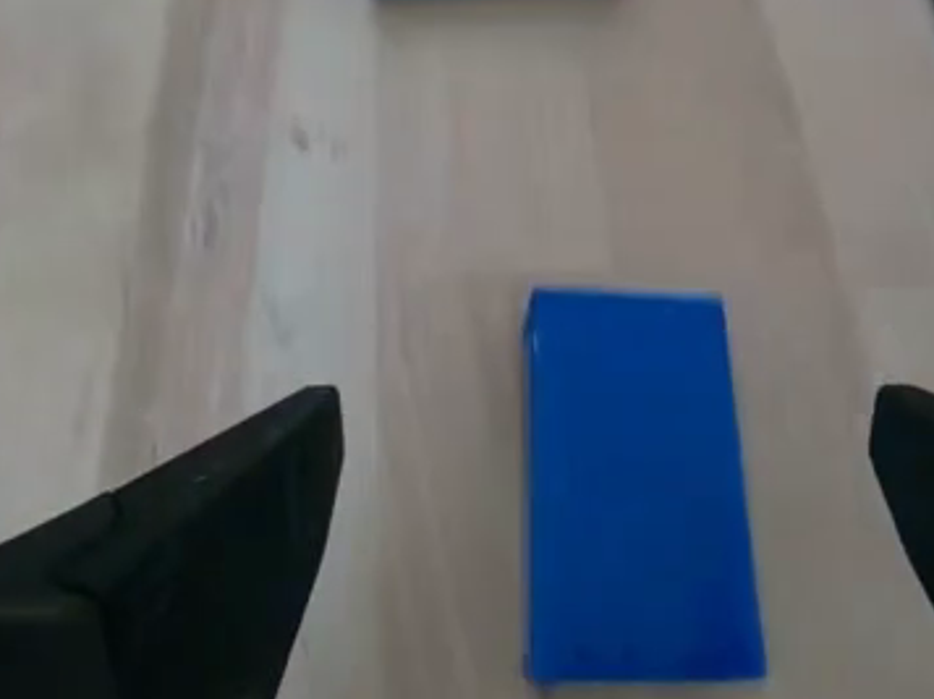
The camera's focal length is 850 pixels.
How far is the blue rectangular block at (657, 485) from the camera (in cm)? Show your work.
Actual size ≈ 3.4 cm
Edge pixels: (528, 487), (745, 485)
Size in the image = √((745 - 528)² + (487 - 485)²) = 217 px
Distance = focal length × actual size / size in the image = 850 × 3.4 / 217 = 13.3 cm
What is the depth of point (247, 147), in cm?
17.3
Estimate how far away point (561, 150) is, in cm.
17.9
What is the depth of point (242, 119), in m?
0.176
